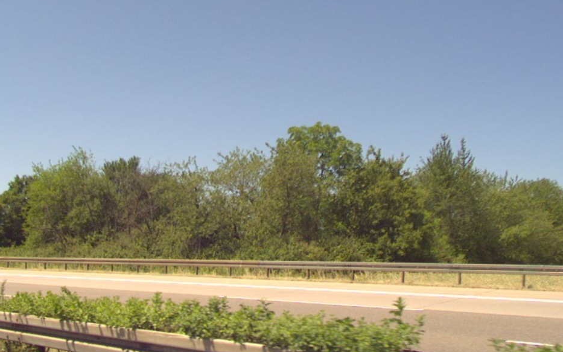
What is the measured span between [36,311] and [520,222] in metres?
62.0

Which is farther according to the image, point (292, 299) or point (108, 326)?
point (292, 299)

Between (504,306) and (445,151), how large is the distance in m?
54.4

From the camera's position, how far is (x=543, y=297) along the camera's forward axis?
17276 mm

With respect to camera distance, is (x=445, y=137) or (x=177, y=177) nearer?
(x=177, y=177)

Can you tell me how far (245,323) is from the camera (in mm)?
11636

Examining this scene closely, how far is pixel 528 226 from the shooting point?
64.0 m

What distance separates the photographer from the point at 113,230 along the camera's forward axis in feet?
161

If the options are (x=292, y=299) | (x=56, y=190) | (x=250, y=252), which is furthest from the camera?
(x=56, y=190)

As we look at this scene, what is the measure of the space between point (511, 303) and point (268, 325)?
23.3 ft

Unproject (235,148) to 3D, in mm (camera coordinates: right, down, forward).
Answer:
(-3154, -1829, 41203)

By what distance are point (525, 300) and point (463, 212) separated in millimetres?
50203

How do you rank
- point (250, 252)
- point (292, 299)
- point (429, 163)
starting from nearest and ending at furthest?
point (292, 299), point (250, 252), point (429, 163)

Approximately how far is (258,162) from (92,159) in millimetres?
17926

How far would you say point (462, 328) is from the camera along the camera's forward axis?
11.3 m

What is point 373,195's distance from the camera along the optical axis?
161ft

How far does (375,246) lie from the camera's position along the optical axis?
47.1 metres

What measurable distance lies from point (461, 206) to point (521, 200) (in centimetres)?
873

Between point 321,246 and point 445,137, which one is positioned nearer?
point 321,246

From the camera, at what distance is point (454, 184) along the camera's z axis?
6731 centimetres

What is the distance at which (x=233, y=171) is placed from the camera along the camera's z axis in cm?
4572

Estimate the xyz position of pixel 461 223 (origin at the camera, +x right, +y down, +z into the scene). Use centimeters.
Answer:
(1809, 481, 6500)

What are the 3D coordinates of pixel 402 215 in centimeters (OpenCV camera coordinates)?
(918, 305, 4896)
